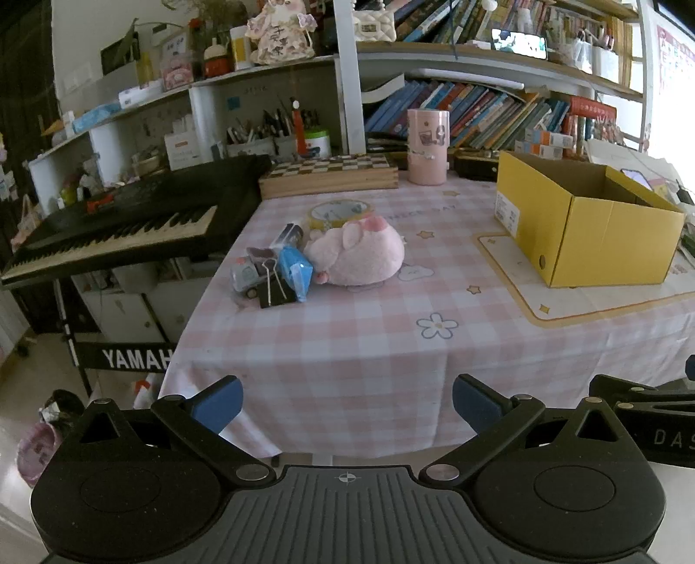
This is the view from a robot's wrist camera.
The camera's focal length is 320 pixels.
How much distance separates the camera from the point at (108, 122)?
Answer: Looks like 72.8 centimetres.
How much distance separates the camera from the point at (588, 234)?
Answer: Looks like 28.8 centimetres.
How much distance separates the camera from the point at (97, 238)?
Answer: Looks like 59.7 centimetres.
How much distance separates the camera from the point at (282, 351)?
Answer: Looks like 29.6 centimetres.
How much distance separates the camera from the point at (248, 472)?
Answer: Looks like 6.0 centimetres.
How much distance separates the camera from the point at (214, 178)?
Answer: Looks like 67.4 centimetres.
